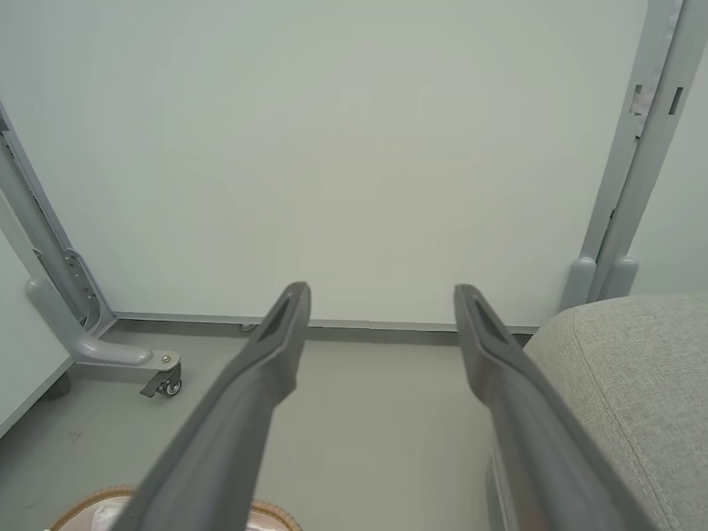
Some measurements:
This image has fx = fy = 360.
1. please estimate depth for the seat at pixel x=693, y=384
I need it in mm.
243 mm
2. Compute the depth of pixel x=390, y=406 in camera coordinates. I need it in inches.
25.7 in
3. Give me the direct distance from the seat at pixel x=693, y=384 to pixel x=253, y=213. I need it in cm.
60.3 cm
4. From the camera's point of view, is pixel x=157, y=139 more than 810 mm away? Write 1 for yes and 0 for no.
0
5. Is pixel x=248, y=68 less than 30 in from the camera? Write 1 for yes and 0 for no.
1
